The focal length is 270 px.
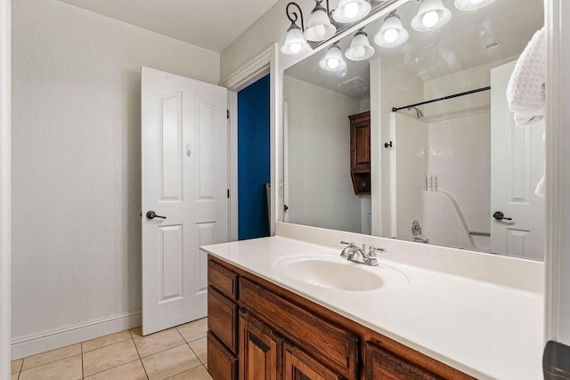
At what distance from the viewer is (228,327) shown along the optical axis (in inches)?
50.7

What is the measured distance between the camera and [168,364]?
5.62 ft

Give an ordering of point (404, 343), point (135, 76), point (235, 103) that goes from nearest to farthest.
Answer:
point (404, 343)
point (135, 76)
point (235, 103)

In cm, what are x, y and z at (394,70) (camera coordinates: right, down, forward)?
(51, -56, 125)

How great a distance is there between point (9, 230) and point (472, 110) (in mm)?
1414

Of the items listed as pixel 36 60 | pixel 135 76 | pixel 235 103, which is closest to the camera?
pixel 36 60

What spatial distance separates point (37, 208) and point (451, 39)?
258 centimetres

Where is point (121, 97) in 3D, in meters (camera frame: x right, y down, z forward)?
(-1.31, -0.74, 2.15)

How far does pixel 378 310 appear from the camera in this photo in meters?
0.71

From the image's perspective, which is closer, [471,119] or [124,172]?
[471,119]

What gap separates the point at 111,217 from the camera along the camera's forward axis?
211 centimetres

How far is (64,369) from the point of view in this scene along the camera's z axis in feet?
5.45

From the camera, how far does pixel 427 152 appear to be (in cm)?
112

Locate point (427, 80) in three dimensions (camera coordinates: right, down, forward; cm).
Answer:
(59, -46, 112)

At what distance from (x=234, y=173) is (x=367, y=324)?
2.13 metres

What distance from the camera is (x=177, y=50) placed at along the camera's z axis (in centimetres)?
240

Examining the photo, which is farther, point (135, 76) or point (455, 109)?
point (135, 76)

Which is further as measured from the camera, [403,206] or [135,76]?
[135,76]

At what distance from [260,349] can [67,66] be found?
2290 millimetres

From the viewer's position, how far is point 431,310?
71 centimetres

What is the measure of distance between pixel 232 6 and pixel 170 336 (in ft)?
8.16

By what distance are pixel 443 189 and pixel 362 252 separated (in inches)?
16.3

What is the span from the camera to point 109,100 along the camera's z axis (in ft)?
6.90
